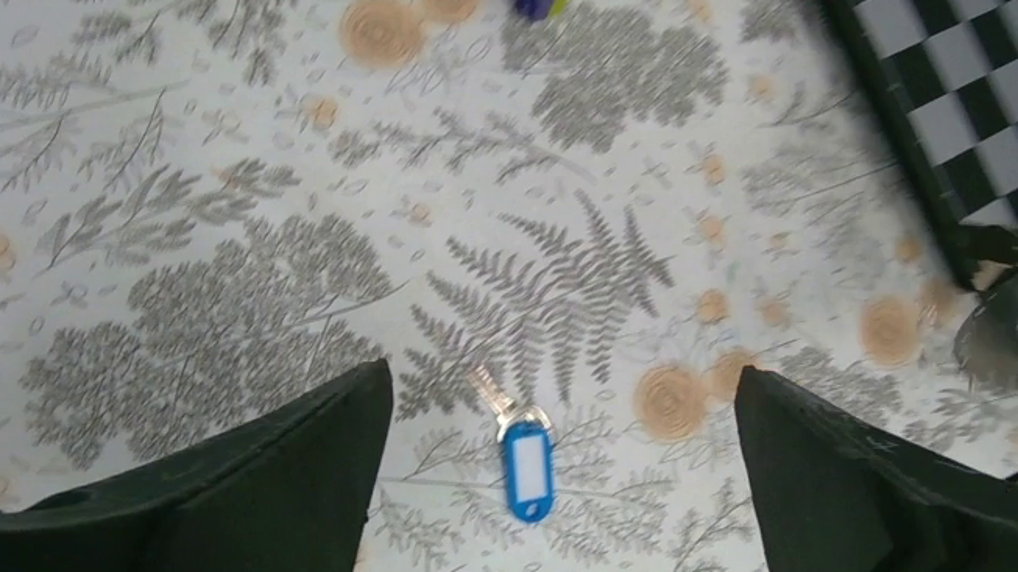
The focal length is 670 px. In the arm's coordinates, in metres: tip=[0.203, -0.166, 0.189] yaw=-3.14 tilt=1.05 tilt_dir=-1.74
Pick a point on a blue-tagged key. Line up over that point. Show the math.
Blue-tagged key: pixel (526, 441)
Where the gripper would land: (458, 396)
Error right in the image ≈ 0.032 m
Error up in the image ≈ -0.021 m
Image right, in the arm's axes = (cos(yaw), sin(yaw)) = (cos(-3.14), sin(-3.14)) = (-1.000, -0.002)
Image up, in the arm's axes = (-sin(yaw), cos(yaw)) = (0.002, -1.000)
Move = error right · image right + error up · image up = 0.032 · (-1.000, -0.002) + (-0.021) · (0.002, -1.000) = (-0.032, 0.021) m
New position = tip + move = (0.203, -0.166) + (-0.032, 0.021) = (0.171, -0.145) m
Length of the move = √((-0.032)² + 0.021²) = 0.038 m
Lined up before moving (within 0.02 m)? 0.038 ≥ 0.02, so no
